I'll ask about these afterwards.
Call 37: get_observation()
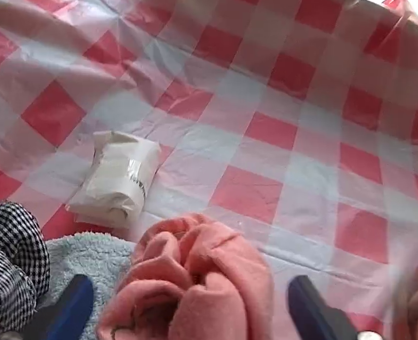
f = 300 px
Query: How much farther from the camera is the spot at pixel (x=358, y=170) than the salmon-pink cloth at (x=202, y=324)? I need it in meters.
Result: 0.228 m
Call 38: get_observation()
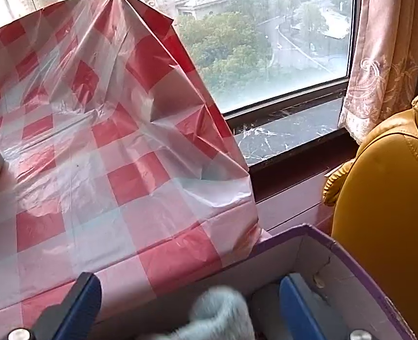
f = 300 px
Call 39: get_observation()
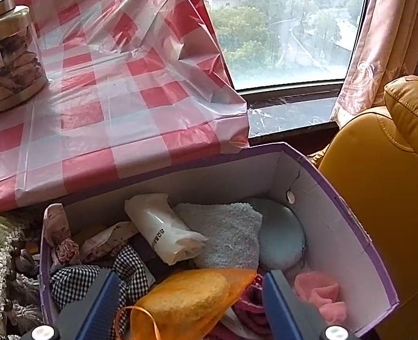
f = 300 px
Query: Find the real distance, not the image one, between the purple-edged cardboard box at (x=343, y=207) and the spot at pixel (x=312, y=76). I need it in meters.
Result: 1.329 m
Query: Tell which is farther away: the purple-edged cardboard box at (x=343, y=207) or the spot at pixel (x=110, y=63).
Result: The spot at pixel (x=110, y=63)
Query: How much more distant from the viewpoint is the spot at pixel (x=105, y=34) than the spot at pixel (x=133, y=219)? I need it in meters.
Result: 0.209 m
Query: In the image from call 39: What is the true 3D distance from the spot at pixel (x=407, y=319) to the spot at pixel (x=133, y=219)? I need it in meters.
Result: 0.619 m
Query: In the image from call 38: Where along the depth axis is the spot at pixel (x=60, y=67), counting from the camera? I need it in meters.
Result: 0.461 m
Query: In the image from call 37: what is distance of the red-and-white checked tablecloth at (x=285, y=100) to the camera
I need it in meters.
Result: 0.387 m
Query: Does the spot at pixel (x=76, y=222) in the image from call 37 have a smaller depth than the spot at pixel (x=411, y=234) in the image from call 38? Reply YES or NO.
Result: YES
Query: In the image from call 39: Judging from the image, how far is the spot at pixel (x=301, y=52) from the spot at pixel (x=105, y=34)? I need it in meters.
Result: 1.074 m
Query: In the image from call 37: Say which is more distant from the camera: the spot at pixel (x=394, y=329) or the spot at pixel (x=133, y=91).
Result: The spot at pixel (x=133, y=91)
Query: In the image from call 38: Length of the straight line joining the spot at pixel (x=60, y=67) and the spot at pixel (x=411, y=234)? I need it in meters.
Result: 0.669 m
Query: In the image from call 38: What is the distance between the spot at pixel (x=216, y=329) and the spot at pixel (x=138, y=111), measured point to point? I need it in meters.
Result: 0.254 m
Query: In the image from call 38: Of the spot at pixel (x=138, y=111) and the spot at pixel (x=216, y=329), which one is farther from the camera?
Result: The spot at pixel (x=138, y=111)
